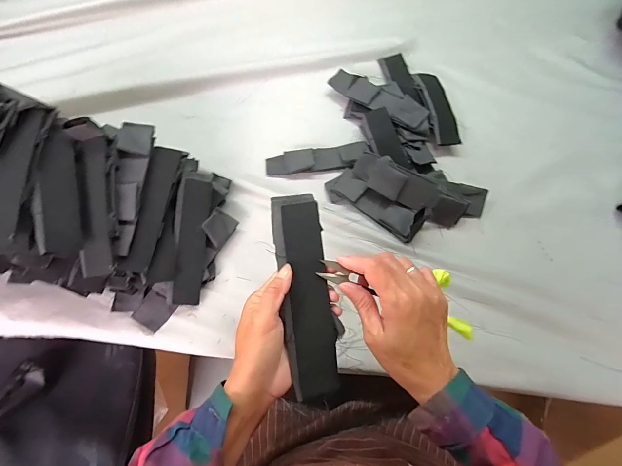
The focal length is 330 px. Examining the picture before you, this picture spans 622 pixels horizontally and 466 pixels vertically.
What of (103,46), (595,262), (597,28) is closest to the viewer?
(595,262)

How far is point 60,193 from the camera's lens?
41.7 cm

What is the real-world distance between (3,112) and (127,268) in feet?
0.802

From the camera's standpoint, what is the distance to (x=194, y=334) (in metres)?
0.465

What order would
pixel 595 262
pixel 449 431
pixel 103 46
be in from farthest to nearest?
1. pixel 103 46
2. pixel 595 262
3. pixel 449 431

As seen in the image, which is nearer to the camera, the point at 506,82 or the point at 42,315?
the point at 42,315

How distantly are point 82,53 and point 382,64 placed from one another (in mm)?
674

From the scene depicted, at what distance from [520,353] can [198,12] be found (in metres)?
0.911

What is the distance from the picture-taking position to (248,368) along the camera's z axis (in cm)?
28.1

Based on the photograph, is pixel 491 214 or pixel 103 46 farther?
pixel 103 46

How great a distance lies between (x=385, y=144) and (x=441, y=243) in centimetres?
19.3

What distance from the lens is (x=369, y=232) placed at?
51.5cm

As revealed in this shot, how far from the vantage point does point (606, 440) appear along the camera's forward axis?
45.8cm

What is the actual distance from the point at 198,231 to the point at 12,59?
0.660 m

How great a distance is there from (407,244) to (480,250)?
116mm

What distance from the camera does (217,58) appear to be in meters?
0.776

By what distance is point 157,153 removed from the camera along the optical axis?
1.572 feet

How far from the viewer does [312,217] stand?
1.087 feet

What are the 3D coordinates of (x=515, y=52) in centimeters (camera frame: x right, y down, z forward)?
(45.3, -40.1, 72.6)

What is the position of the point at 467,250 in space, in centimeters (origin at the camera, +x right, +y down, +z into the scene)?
(24.4, 2.7, 51.0)

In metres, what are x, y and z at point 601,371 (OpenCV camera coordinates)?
(0.370, 0.177, 0.416)

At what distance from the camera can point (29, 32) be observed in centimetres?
75.5
